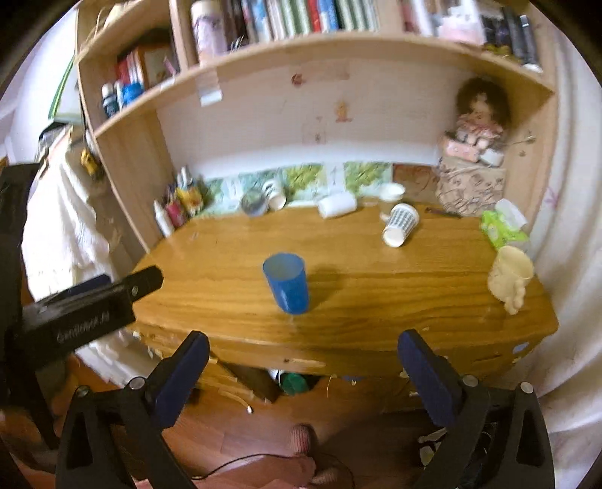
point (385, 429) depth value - 75.8 cm.
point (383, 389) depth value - 90.0 cm.
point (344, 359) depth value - 39.0 cm.
